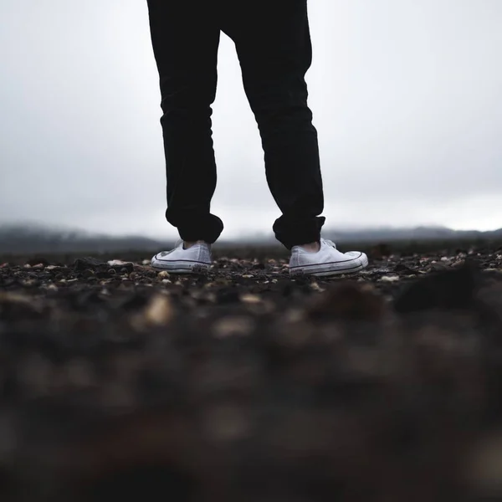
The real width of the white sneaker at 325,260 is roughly 0.10 m.
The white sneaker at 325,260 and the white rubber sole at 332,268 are 0.03 m apart.
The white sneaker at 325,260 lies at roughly 2.31 m from the camera.
